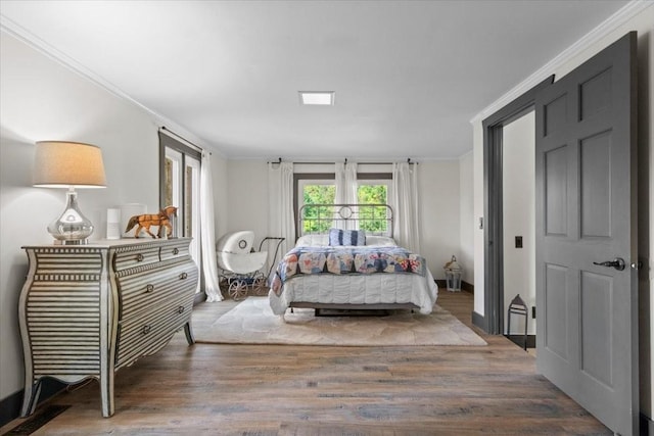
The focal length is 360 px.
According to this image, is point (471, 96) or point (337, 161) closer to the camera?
point (471, 96)

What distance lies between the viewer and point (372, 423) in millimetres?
2084

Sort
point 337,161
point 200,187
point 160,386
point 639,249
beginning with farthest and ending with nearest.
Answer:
1. point 337,161
2. point 200,187
3. point 160,386
4. point 639,249

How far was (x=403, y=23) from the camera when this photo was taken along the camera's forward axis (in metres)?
2.11

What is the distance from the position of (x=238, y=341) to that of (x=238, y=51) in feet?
8.39

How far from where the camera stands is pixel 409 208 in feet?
21.1

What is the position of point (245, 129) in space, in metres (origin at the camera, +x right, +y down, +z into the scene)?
(-1.02, -1.11, 4.53)

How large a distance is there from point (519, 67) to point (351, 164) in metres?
3.86

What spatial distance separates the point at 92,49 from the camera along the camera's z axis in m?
2.43

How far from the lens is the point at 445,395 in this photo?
2.41 m

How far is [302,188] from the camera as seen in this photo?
6625 mm

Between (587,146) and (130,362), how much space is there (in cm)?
314

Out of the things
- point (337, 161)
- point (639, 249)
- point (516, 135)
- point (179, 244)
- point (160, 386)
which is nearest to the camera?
point (639, 249)

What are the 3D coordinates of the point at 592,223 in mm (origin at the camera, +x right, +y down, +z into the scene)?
(1546, 30, 2107)

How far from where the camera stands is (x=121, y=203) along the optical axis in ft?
10.8

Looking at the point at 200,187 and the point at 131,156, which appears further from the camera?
the point at 200,187

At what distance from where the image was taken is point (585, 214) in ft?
7.11

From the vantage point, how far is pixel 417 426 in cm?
206

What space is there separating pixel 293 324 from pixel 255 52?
280 cm

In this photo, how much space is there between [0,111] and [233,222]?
4535 millimetres

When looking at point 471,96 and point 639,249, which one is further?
point 471,96

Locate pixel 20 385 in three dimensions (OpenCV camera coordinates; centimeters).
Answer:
(-189, 104, 224)

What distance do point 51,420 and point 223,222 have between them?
4.34 metres
